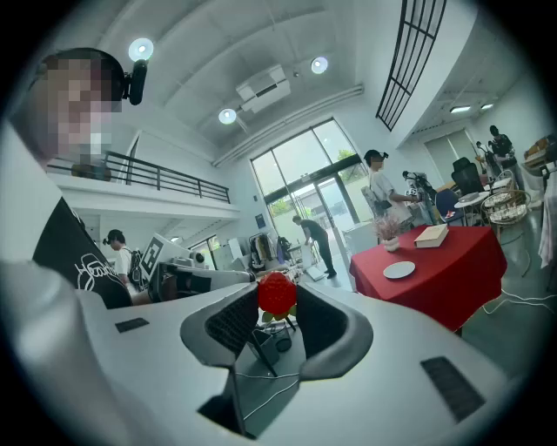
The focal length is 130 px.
Operator: am i right that the spot at pixel 235,179 is further from camera than the strawberry seen at 276,293
True or false?
Robot: true
Operator: In the actual world, the spot at pixel 332,154 is how far from the spot at pixel 210,220? [cm] Don't use digits.
Robot: four hundred sixty-five centimetres
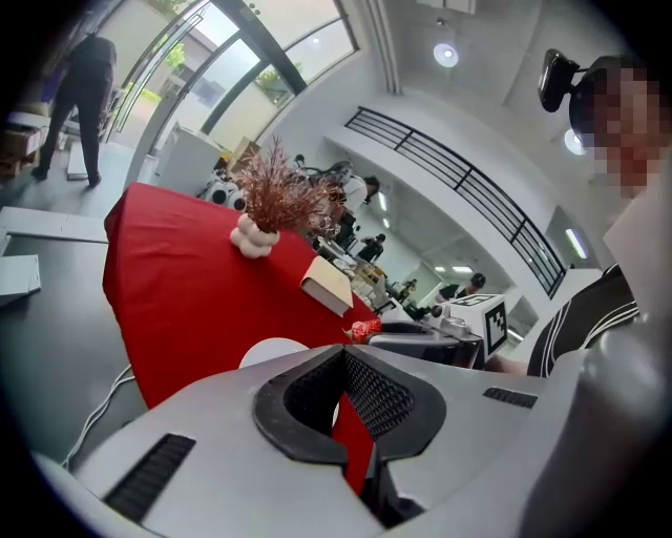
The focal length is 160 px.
Operator: am i right that the spot at pixel 417,144 is further from camera than the strawberry seen at 364,331
True or false?
Robot: true
Operator: In the actual world, the plate seen at 265,352 is how far from the strawberry seen at 364,331? [cm] Don't use digits.
Robot: fifteen centimetres
